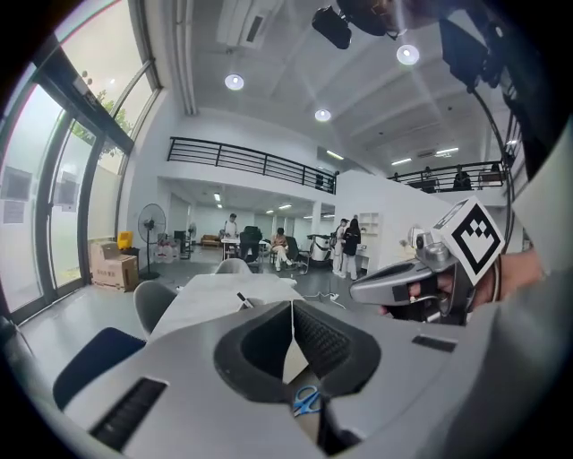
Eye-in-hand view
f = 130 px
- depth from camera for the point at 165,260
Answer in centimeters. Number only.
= 275.2
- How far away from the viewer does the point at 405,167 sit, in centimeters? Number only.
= 585.4
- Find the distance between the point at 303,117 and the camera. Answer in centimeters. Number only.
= 430.7
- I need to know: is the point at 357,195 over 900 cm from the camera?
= no
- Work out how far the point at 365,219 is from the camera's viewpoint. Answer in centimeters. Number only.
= 369.6
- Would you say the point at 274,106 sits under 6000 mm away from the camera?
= yes
